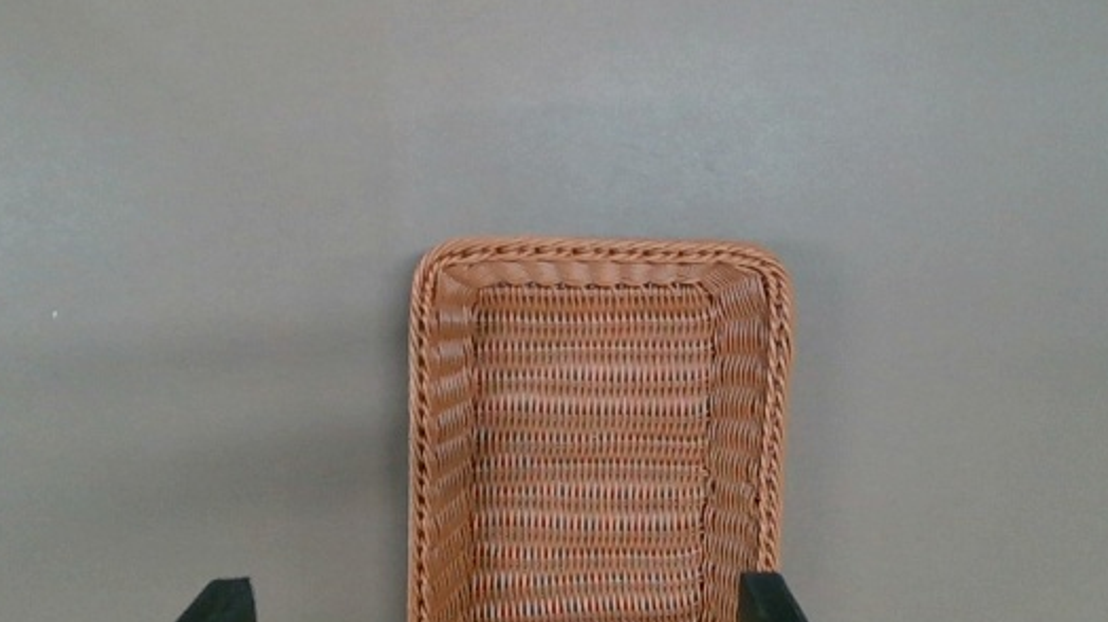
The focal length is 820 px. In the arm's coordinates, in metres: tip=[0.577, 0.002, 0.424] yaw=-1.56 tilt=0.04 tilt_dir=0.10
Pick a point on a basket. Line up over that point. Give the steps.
Basket: at (601, 377)
Where the gripper would land: (534, 334)
Gap right in the image ~ 0.047 m
Gap up in the image ~ -0.032 m
Image right, in the arm's axes = (cos(yaw), sin(yaw)) = (cos(-1.56), sin(-1.56)) = (0.011, -1.000)
Image up, in the arm's axes = (-sin(yaw), cos(yaw)) = (1.000, 0.011)
Move = gap right * image right + gap up * image up = 0.047 * (0.011, -1.000) + (-0.032) * (1.000, 0.011) = (-0.031, -0.047) m
Goal = tip + move = (0.577, 0.002) + (-0.031, -0.047) = (0.546, -0.045) m
Length of the move = sqrt((-0.031)**2 + (-0.047)**2) = 0.056 m
Lined up already (within 0.02 m)? 0.056 >= 0.02, so no
